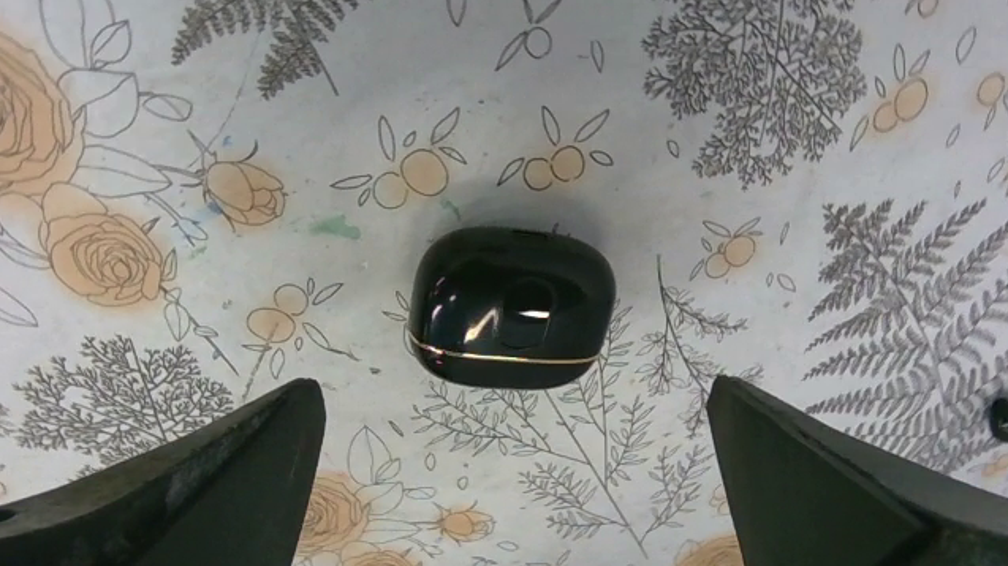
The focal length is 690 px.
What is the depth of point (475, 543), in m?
0.252
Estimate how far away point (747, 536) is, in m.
0.128
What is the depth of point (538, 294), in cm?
17.1
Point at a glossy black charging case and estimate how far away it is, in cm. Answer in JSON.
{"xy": [515, 285], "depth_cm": 17.0}
